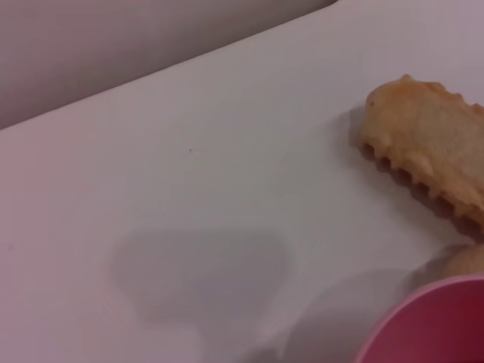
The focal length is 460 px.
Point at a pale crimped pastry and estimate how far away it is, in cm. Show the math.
Position in the image: (420, 126)
Opposite edges: (412, 180), (467, 105)
Span in pixels = sqrt((467 - 412)^2 + (180 - 105)^2) = 93 px
True span: about 5.6 cm
Distance from the camera = focal length * true span / span in pixels = 460 * 5.6 / 93 = 27.7 cm
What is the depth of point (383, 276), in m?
0.27
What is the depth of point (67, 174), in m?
0.30
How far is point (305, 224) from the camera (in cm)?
29.0
